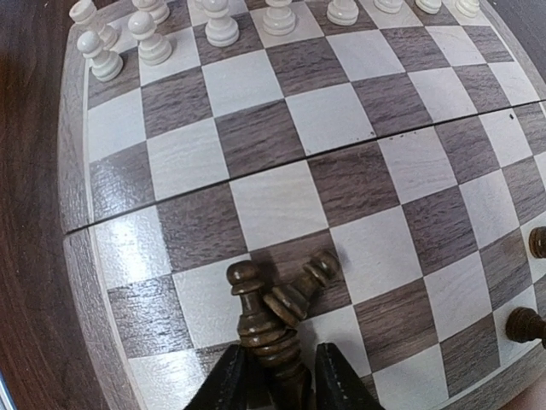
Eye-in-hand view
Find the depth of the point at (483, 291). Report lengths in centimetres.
9.9
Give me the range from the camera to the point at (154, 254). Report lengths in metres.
0.103
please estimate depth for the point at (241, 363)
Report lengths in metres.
0.081
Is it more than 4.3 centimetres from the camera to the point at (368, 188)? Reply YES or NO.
YES.
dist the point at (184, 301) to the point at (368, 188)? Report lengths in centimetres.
8.2
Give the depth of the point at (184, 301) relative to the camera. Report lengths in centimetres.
10.0
